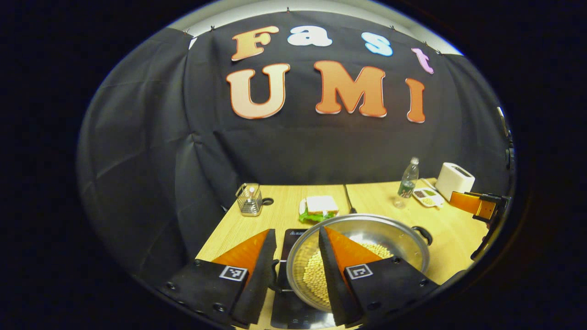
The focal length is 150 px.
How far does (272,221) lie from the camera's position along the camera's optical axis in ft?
1.548

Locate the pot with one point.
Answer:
(367,233)

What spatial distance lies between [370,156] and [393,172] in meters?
0.214

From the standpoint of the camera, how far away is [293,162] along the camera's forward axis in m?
0.683

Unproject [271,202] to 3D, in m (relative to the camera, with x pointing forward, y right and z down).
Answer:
(0.578, -0.087, 0.169)

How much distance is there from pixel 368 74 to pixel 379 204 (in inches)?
26.22

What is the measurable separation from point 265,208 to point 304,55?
805mm

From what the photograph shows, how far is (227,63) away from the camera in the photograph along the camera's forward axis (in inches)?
20.98

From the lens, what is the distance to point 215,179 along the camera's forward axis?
0.680 meters

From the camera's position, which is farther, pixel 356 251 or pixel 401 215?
pixel 401 215

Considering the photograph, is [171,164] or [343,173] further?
[343,173]

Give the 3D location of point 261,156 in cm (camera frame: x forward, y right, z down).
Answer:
(68.0, -15.0, -5.3)

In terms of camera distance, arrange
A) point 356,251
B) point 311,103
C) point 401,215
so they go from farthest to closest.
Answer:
point 311,103
point 401,215
point 356,251

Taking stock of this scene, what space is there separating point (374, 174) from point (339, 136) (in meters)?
0.314

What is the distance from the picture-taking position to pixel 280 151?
0.666 m

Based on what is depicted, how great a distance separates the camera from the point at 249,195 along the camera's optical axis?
473 millimetres

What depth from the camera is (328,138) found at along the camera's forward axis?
2.040ft

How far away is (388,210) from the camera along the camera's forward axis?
1.535 ft
